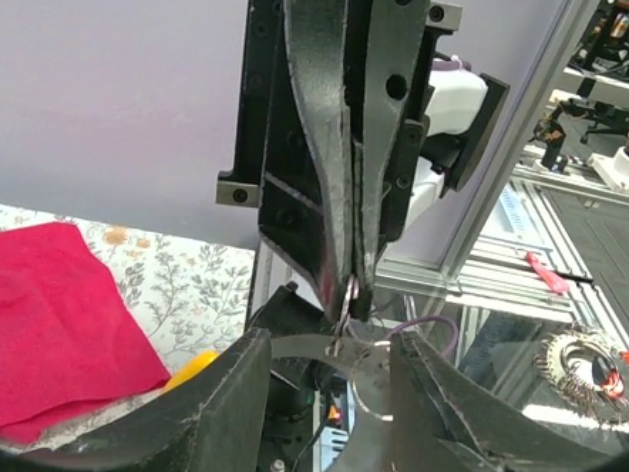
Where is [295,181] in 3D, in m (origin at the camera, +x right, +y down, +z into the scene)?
(-0.007, -0.020, 0.207)

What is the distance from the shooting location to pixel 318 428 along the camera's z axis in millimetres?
577

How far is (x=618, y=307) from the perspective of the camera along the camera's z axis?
2488 mm

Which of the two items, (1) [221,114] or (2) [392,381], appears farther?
(1) [221,114]

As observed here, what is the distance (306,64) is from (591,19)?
0.627 meters

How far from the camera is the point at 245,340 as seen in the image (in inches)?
5.12

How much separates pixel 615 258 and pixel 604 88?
2408mm

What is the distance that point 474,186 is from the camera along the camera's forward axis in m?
0.794

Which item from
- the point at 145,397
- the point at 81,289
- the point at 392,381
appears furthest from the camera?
the point at 81,289

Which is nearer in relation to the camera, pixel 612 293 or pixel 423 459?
pixel 423 459

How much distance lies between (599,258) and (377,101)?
304.3cm

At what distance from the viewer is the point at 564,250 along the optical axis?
102.9 cm

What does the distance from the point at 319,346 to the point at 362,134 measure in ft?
0.223

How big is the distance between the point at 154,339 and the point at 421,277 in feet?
1.360

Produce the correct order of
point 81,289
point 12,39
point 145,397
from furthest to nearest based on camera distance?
point 12,39 → point 81,289 → point 145,397

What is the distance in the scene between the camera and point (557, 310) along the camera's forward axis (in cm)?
86.6

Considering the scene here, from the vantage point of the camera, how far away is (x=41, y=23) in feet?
2.236

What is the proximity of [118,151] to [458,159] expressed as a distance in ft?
1.534

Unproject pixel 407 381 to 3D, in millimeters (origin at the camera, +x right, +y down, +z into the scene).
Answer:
(18, 29, 106)

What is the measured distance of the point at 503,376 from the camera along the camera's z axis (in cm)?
71.7

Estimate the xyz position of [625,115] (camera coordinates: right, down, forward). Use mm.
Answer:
(648, -251, 1133)

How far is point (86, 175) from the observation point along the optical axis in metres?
0.796
